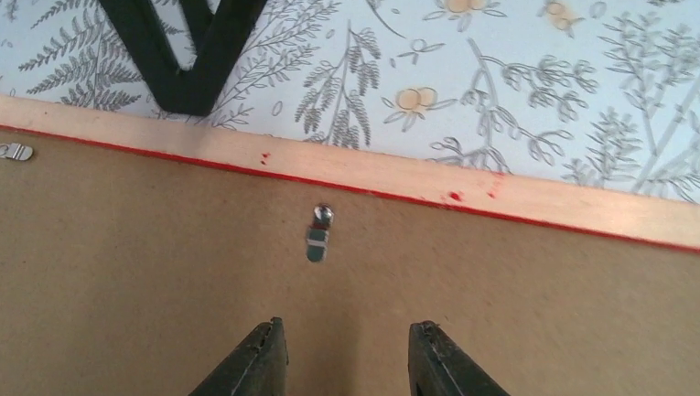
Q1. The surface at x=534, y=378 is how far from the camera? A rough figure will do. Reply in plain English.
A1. From where the picture was taken, the surface at x=534, y=378 is about 129 mm away.

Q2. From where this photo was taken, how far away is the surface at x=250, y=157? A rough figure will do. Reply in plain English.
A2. The distance between the lens and the surface at x=250, y=157 is 160 mm.

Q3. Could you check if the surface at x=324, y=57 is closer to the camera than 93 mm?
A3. No

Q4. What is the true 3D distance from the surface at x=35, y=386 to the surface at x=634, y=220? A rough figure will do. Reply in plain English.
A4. Measured point to point, the surface at x=35, y=386 and the surface at x=634, y=220 are 231 mm apart.

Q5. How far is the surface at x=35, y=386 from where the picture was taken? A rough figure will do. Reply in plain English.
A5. Looking through the camera, the surface at x=35, y=386 is about 150 mm away.

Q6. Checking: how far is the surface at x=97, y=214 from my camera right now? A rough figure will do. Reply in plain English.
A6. The surface at x=97, y=214 has a depth from the camera of 171 mm.

